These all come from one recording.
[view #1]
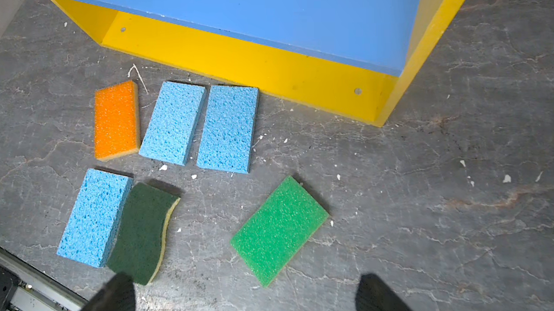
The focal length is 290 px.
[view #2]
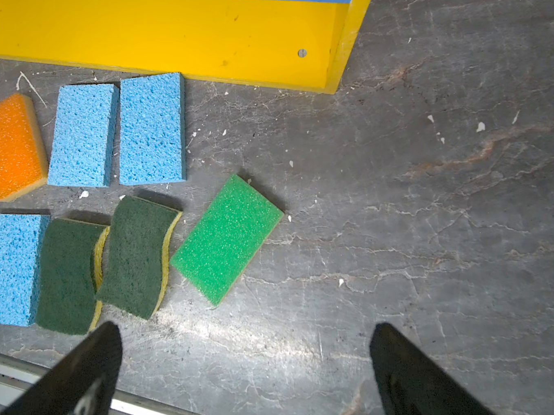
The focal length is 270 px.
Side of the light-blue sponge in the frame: left.
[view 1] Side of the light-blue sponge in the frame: left.
